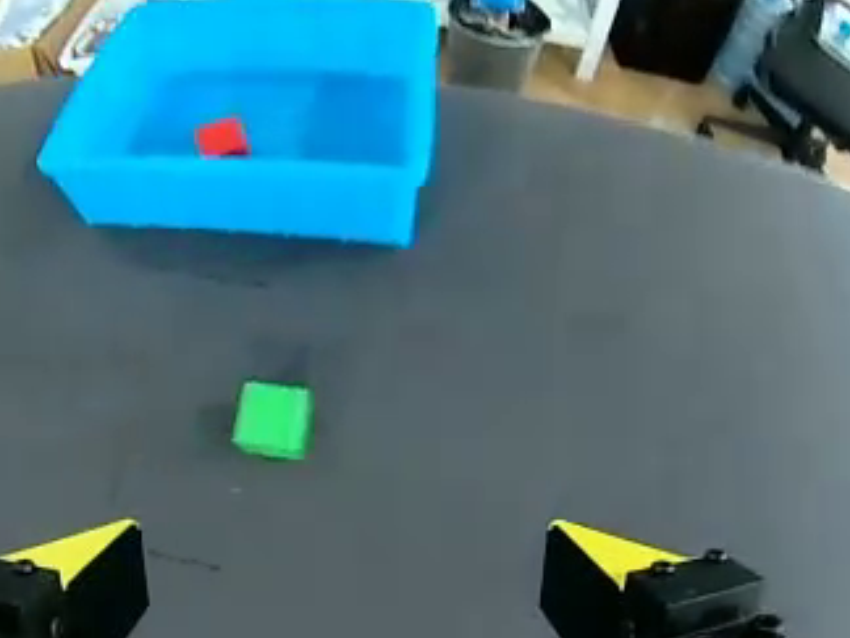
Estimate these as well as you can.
Judged by actual dimensions rather than image size, the smaller of the box at (x=229, y=203) and the green cube at (x=271, y=418) is the green cube.
Toward the box at (x=229, y=203), the green cube at (x=271, y=418) needs a camera-frame move of 3.2cm to the left, 11.3cm up and 4.3cm forward.
